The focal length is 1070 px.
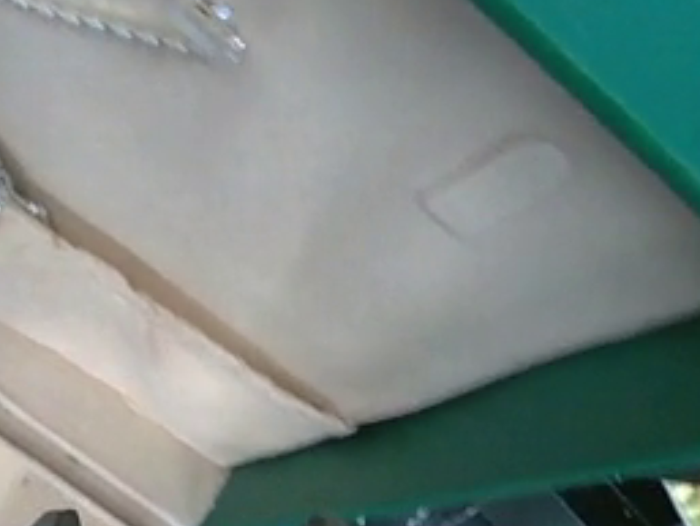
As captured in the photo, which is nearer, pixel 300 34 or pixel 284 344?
pixel 300 34

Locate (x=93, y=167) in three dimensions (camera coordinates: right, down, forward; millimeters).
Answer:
(-43, -16, 180)

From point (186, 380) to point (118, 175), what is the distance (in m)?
0.051

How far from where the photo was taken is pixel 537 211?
14.0 cm

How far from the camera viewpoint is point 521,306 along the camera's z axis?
155 millimetres

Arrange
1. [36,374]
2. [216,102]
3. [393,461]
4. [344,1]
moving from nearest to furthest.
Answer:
[344,1] < [216,102] < [393,461] < [36,374]

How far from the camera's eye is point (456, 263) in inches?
6.10

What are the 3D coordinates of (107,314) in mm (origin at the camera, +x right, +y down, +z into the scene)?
(-47, 10, 203)

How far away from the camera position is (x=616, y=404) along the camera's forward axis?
143mm

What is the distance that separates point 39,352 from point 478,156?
12.9 cm

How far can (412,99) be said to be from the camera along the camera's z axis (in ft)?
0.445

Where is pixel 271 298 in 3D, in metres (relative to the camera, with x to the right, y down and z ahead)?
(-0.014, 0.006, 0.184)

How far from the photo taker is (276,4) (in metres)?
0.134

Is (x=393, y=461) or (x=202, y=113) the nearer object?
(x=202, y=113)

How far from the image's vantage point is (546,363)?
0.161 m

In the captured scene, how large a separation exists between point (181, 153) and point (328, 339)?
0.136ft

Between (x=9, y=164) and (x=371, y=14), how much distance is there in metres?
0.090

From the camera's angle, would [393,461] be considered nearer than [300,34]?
No

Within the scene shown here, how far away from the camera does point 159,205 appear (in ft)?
0.589

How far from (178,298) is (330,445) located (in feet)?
0.135

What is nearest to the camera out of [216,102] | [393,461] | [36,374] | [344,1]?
[344,1]

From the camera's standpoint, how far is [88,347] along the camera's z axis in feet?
0.728

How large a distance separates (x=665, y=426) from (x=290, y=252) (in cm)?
6.5
